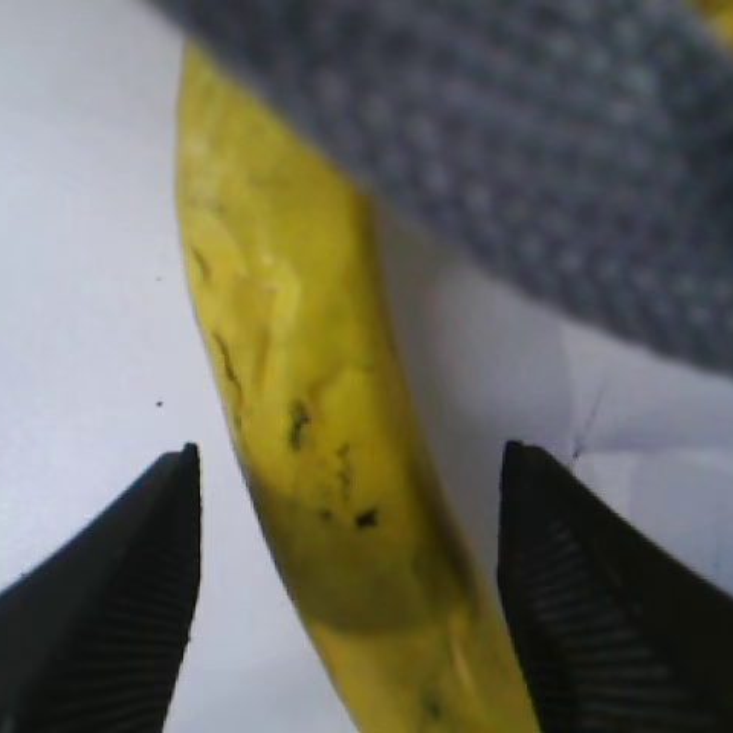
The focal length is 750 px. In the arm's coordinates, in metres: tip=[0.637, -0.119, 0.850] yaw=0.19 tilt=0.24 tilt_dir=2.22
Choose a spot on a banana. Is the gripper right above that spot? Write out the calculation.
Banana: at (319, 460)
Spot straight below the gripper: (346, 496)
Gap right in the image ≈ -0.003 m
Gap up in the image ≈ 0.009 m
Image right, in the arm's axes = (cos(yaw), sin(yaw)) = (cos(0.19), sin(0.19)) = (0.982, 0.189)
Image up, in the arm's axes = (-sin(yaw), cos(yaw)) = (-0.189, 0.982)
Move = gap right × image right + gap up × image up = -0.003 × (0.982, 0.189) + 0.009 × (-0.189, 0.982) = (-0.005, 0.008) m
Goal = tip + move = (0.637, -0.119) + (-0.005, 0.008) = (0.632, -0.111) m
Distance to move = √((-0.005)² + 0.008²) = 0.009 m
Lined up (within 0.02 m)? 0.009 < 0.02, so yes
